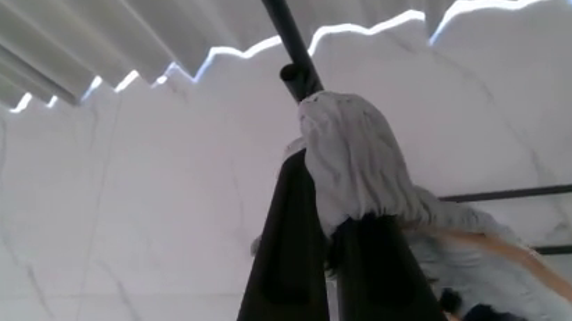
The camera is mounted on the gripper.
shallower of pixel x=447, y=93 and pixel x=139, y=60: Pixel x=447, y=93
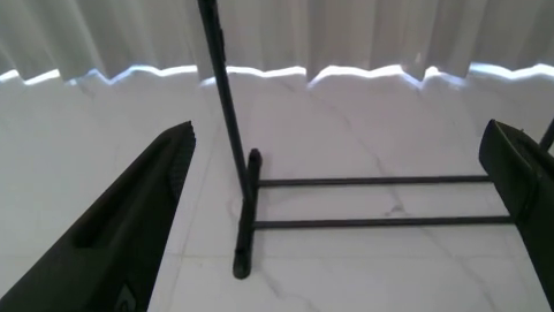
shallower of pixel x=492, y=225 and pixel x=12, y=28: Pixel x=492, y=225
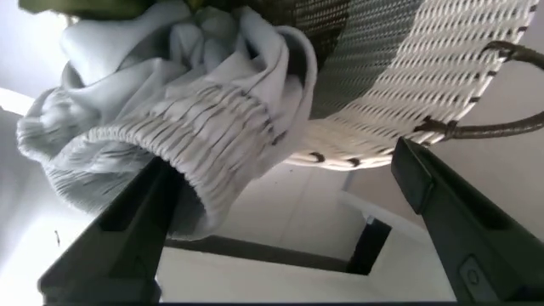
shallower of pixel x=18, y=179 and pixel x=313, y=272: Pixel x=18, y=179
